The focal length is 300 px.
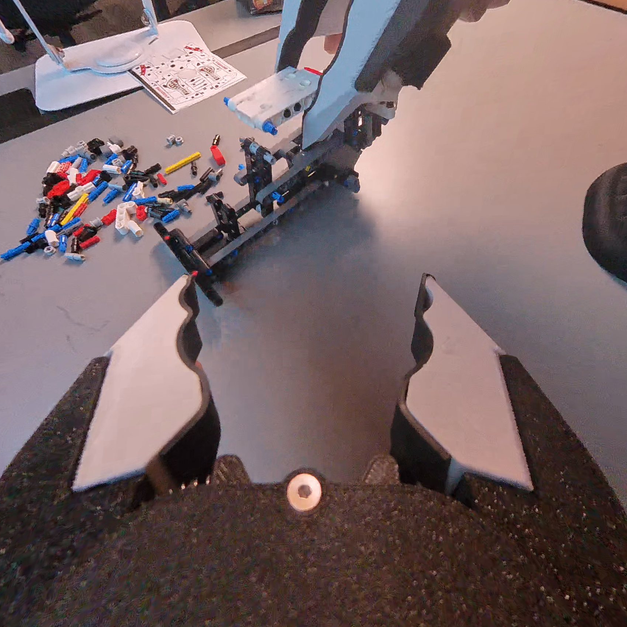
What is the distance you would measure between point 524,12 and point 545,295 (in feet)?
1.511

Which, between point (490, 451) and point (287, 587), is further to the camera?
point (490, 451)

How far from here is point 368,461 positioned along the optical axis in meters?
0.171

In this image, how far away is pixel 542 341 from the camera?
0.195m

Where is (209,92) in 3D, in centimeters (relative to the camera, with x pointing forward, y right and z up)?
(35.4, -12.7, 27.1)

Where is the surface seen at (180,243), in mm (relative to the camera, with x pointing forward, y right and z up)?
(226, -102, 54)

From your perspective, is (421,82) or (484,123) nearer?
(421,82)

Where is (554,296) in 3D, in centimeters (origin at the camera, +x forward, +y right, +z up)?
(20.9, 16.9, 1.3)

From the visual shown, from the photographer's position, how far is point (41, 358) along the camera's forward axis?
0.210 metres

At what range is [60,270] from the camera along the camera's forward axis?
0.244 metres

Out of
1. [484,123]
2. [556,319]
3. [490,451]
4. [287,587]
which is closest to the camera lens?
[287,587]

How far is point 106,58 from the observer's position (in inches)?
15.06

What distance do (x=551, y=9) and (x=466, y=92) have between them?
242mm

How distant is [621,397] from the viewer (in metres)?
0.178

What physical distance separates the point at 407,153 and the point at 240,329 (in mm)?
232

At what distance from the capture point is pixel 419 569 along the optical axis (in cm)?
4.5

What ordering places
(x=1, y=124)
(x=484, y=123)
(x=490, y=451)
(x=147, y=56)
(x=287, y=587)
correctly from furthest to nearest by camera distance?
(x=147, y=56), (x=1, y=124), (x=484, y=123), (x=490, y=451), (x=287, y=587)

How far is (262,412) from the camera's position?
0.186m

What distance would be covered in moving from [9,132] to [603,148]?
0.629 metres

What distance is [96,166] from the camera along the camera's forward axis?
30.3 centimetres

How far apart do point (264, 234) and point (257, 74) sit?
26.7cm

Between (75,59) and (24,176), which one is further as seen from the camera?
(75,59)

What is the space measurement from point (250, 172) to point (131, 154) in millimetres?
189
